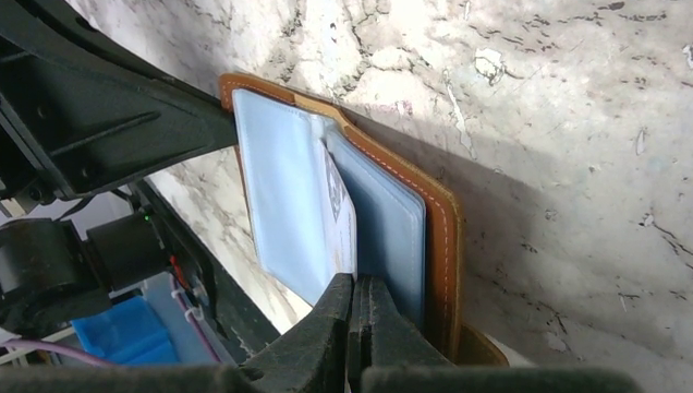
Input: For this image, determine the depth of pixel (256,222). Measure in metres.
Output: Depth: 0.233 m.
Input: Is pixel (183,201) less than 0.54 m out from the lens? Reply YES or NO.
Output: YES
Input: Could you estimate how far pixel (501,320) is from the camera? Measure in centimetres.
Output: Maybe 13.4 cm.
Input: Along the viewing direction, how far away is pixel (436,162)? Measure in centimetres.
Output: Pixel (436,162) sits about 13.4 cm away.
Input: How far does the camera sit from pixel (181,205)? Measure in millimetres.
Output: It's roughly 401 mm from the lens.
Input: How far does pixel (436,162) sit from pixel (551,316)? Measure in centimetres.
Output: About 5.2 cm apart.
